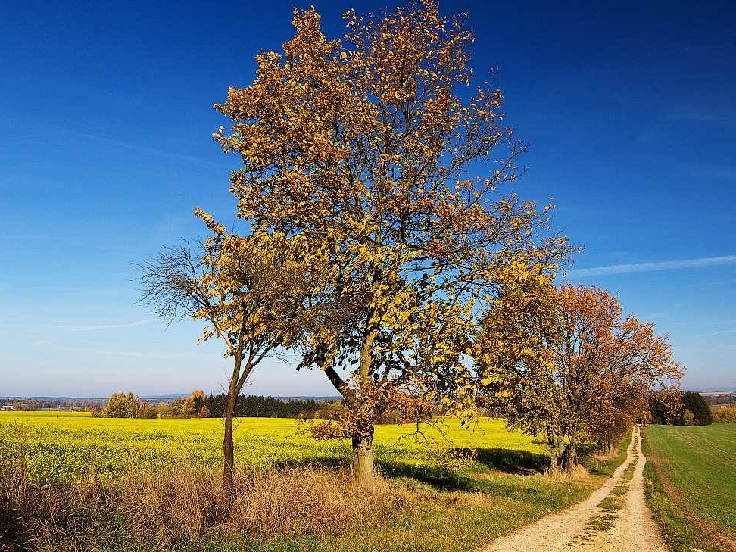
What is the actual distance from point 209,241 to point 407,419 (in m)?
6.70

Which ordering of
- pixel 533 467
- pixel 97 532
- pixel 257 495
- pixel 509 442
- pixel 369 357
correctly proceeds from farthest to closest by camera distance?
1. pixel 509 442
2. pixel 533 467
3. pixel 369 357
4. pixel 257 495
5. pixel 97 532

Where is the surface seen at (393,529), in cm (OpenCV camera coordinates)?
(57, 575, 1031)

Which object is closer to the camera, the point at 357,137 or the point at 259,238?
the point at 259,238

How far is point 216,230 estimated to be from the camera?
11489mm

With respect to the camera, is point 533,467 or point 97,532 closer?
point 97,532

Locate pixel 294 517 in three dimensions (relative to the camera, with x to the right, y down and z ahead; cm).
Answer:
(-155, 504, 943)

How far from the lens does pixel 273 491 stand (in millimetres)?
9742

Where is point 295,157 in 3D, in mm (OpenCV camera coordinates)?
(-2081, -3393, 12935)

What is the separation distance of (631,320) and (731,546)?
22.6 meters

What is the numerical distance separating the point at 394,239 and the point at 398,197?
1.82 m

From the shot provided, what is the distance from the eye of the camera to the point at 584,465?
34571 mm

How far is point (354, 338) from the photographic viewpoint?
14.0 metres

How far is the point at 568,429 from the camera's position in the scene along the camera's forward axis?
83.1 feet

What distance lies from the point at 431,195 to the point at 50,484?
11.2 m

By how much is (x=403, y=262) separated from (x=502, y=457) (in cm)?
2698

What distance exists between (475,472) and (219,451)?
14.2 metres

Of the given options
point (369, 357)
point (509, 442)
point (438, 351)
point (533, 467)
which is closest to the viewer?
point (438, 351)

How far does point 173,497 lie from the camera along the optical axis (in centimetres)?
890

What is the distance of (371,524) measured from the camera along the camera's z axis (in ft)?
34.3

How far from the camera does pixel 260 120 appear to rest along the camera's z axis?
1324 centimetres

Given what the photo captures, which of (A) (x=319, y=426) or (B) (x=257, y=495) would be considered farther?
(A) (x=319, y=426)

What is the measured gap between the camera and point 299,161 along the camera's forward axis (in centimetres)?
1286
